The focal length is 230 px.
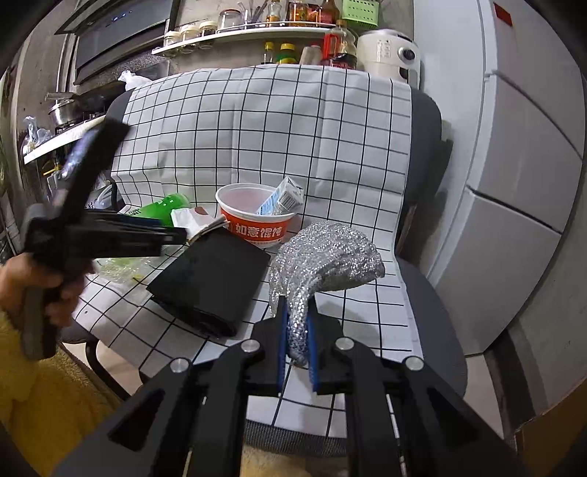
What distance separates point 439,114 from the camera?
32.7 cm

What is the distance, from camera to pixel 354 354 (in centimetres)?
7.2

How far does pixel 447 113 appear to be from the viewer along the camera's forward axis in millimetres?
413

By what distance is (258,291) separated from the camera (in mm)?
289

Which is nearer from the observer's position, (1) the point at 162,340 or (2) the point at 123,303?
(1) the point at 162,340

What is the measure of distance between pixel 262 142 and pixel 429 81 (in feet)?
1.956

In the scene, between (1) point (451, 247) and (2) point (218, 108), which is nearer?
(2) point (218, 108)

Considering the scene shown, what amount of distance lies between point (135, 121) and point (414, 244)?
80.9 cm

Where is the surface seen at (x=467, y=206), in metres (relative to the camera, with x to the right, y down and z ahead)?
(0.362, -0.085, 0.362)

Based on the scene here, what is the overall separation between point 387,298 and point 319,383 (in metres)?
0.261

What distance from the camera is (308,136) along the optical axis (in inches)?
14.89

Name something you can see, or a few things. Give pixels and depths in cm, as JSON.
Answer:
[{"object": "silver scrubber", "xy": [323, 252], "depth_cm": 14.4}]

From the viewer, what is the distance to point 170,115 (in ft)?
1.216

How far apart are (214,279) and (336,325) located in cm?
18.1

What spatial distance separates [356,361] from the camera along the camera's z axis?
69mm

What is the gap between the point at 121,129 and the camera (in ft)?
0.361

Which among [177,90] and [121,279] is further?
[177,90]

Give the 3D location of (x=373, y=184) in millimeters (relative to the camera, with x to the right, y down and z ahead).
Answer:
(148, -117, 386)
